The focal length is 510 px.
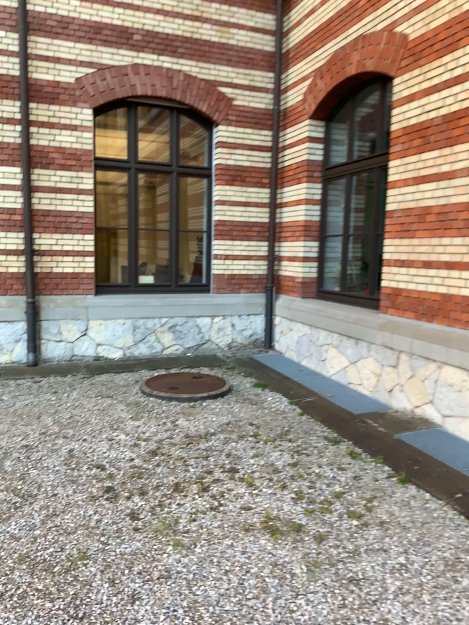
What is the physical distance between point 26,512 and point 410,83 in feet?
15.3

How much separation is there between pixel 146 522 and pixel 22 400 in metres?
2.63

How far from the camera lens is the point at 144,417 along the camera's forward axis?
4555mm

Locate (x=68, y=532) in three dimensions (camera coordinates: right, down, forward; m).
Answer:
(-0.88, 1.21, 2.75)

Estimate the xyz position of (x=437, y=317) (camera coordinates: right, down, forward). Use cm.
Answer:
(182, 11, 459)

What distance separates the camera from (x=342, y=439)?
13.7ft

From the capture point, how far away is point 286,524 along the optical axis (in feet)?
9.48

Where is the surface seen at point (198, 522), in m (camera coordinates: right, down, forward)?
(-0.20, 1.22, 2.88)

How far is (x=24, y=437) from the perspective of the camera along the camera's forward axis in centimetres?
407

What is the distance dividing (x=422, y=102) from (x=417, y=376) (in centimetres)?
250

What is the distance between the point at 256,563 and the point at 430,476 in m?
1.58

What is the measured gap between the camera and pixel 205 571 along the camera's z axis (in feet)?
8.07

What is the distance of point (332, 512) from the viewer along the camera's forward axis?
3.04m

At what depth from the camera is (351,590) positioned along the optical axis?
2.36m

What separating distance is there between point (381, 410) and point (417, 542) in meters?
2.04

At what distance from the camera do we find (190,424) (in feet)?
14.5

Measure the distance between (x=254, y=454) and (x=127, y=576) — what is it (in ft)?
5.18

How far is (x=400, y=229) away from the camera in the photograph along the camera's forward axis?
4.96m
